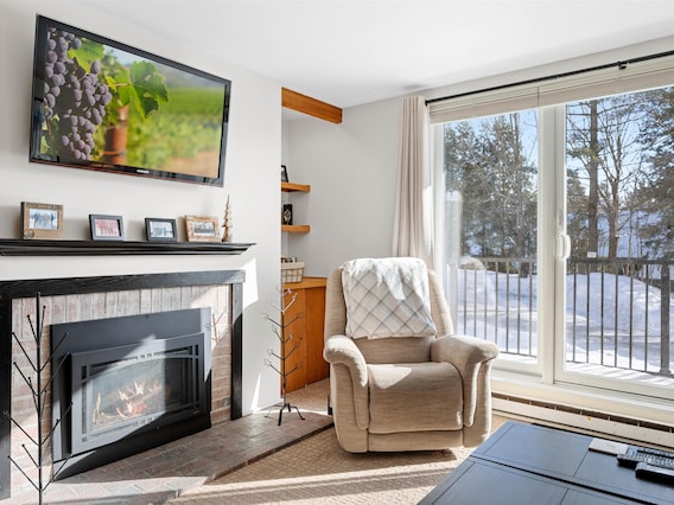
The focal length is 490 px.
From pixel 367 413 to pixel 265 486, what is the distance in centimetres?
61

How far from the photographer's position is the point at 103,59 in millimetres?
2338

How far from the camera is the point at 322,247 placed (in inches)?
173

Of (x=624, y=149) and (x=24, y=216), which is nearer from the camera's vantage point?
(x=24, y=216)

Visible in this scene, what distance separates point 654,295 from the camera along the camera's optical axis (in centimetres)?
300

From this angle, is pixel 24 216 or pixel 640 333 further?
pixel 640 333

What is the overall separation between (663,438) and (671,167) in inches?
61.4

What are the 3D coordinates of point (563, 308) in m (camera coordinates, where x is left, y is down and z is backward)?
(-1.50, 0.37, -3.27)

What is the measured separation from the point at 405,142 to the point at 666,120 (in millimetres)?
1643

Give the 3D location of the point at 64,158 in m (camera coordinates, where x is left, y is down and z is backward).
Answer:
(1.29, -0.45, -2.27)

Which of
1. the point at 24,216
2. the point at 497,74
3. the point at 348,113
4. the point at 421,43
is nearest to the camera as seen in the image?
the point at 24,216

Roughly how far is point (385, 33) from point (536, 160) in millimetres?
1391

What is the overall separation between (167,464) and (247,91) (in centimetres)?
234

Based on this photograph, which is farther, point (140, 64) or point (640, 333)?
point (640, 333)

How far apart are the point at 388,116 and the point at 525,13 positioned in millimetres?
1504

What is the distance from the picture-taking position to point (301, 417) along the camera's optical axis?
319 cm

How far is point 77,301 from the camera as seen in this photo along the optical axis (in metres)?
2.39

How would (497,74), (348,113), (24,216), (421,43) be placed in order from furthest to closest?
(348,113)
(497,74)
(421,43)
(24,216)

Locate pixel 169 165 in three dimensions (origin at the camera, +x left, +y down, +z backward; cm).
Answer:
(94, -49, -272)

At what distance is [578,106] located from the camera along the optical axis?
10.6ft

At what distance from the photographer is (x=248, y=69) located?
130 inches

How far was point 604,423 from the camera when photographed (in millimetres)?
2960

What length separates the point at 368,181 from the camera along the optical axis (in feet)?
13.5
